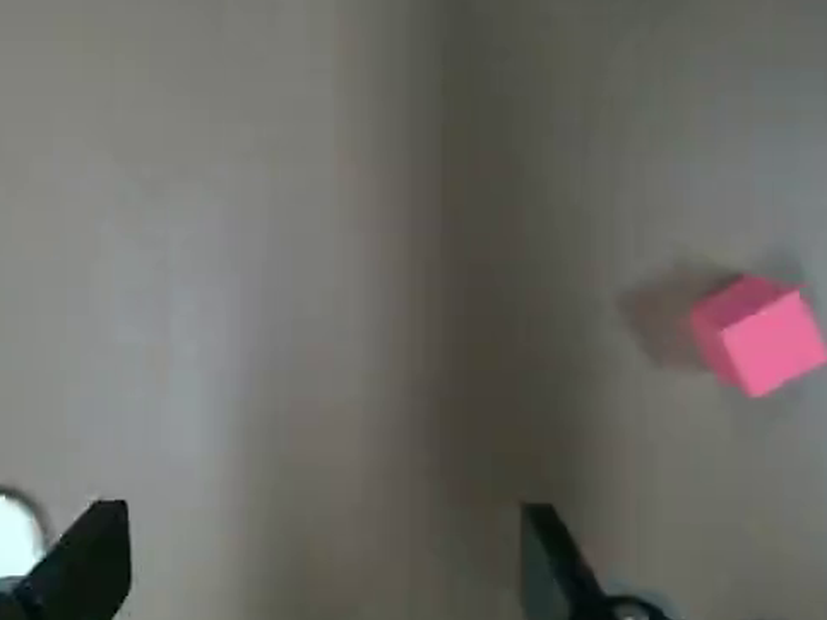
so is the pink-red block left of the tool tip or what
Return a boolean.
false

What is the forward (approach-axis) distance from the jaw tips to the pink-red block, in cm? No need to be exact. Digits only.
31

